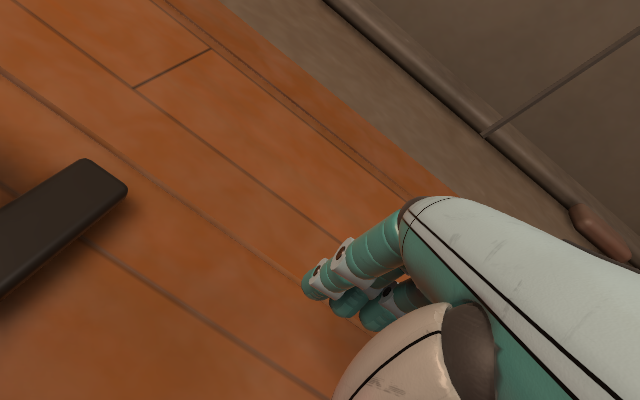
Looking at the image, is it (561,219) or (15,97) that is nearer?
(15,97)

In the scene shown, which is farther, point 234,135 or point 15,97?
point 234,135

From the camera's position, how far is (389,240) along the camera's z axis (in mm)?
154

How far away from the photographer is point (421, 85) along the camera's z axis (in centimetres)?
103.9

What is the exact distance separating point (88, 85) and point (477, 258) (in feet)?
1.069

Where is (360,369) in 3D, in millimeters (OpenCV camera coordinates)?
(9, 39, 91)

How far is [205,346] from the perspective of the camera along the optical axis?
240 mm

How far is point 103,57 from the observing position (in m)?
0.340

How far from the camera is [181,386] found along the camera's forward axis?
219 mm

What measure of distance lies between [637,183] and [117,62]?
56.36 inches

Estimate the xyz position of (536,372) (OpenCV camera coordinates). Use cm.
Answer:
(3.5, 2.8, 6.5)

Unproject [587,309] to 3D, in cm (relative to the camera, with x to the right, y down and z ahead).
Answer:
(4.4, 1.8, 6.6)

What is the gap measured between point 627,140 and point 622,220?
11.33 inches

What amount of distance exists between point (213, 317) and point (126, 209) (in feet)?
0.304

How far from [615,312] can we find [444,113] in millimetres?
1008

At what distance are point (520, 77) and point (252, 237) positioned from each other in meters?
1.096

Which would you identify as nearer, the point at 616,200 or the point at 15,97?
the point at 15,97

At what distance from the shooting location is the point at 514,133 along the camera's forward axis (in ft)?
3.588

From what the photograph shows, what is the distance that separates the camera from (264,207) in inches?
13.48

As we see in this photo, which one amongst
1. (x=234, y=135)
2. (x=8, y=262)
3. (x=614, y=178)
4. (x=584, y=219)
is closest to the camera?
(x=8, y=262)

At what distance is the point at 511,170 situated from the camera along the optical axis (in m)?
1.042

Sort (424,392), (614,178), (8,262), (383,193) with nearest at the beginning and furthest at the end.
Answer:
(424,392), (8,262), (383,193), (614,178)

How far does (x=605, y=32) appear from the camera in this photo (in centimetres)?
102.2
